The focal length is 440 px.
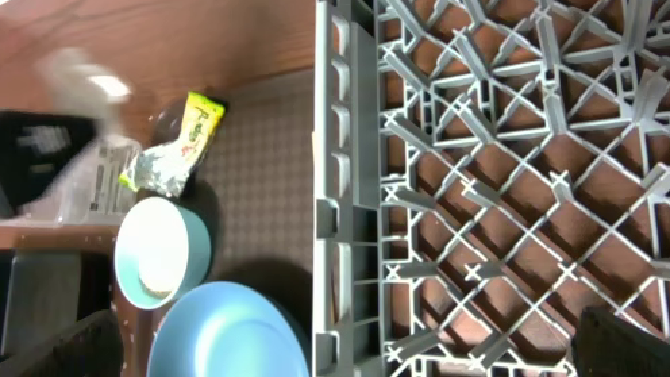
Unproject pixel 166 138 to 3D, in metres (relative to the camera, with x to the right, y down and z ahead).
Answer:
(-0.214, -0.064, 0.566)

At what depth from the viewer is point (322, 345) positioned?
311 millimetres

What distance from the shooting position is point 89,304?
563 millimetres

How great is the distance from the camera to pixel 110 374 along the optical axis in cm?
8.8

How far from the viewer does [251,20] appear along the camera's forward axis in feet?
1.730

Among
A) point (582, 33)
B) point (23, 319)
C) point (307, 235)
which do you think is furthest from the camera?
point (23, 319)

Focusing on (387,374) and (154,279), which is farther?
(154,279)

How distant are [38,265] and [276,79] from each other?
1.614 ft

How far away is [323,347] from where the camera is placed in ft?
1.023

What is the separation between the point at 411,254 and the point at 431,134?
0.103 metres

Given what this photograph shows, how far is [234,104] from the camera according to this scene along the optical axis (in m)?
0.517

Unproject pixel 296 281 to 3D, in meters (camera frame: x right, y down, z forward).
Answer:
(-0.037, 0.092, 0.436)

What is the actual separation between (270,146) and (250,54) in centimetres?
12.3

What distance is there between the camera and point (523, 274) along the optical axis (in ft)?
1.081

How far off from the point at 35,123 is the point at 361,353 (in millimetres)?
286

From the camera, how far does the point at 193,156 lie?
0.513m

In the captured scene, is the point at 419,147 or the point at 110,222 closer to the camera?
the point at 419,147

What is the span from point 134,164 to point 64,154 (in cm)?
27.4

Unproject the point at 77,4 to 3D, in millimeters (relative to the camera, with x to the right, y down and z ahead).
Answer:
(-432, -309, 745)

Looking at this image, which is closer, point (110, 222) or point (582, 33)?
point (582, 33)

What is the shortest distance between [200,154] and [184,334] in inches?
7.91

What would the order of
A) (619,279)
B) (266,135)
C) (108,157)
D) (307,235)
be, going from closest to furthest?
(619,279) → (307,235) → (266,135) → (108,157)

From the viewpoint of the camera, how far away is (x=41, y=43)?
78.8cm
